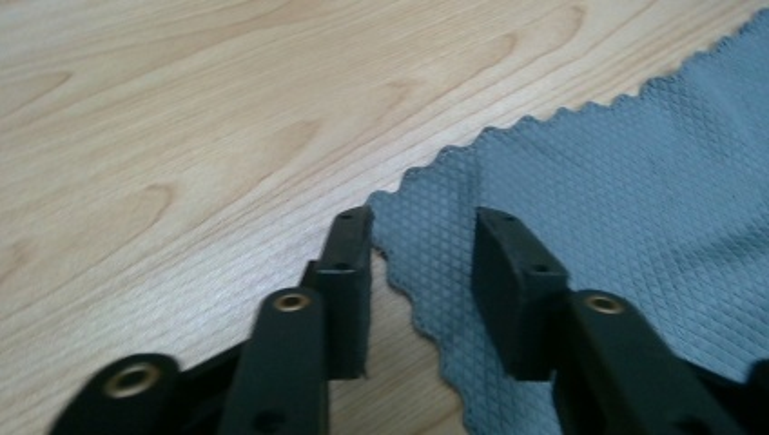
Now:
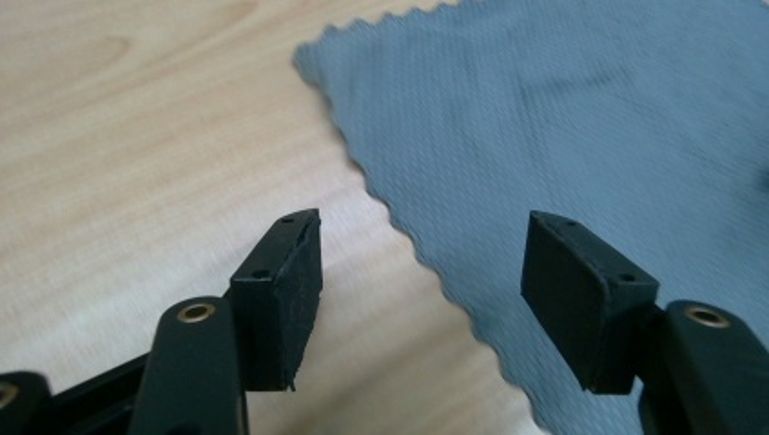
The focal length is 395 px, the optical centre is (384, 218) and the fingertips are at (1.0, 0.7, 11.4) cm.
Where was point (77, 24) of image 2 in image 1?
[119, 167]
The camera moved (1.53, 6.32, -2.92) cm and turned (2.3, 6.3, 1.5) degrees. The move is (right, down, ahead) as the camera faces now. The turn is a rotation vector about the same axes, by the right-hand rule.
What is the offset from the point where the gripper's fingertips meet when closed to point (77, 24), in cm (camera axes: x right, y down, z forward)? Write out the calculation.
Same point in image 1: (119, 167)
Lens distortion: small
With the camera's turn undone = (119, 167) rotated by (-2.3, -6.3, -1.5) degrees = (51, 187)
Disparity in y = 187 - 24 = 163 px
Pixels from centre = 187 - 218 = -31 px
Depth = (focal length * move down - pixels from centre * move ahead) / disparity = (395 * 6.32 - (-31) * (-2.92)) / 163 = (2496.4 - 90.52) / 163 = 2405.88 / 163 = 14.8 cm
Right of the camera: about -11.7 cm
Down from the camera: about -7.3 cm
From the fingertips = (right, down, depth) - fingertips = (-11.7, -7.3, 14.8) - (1.0, 0.7, 11.4) = (-12.7, -8.0, 3.4) cm
If I closed now, would that point be between the fingertips? no
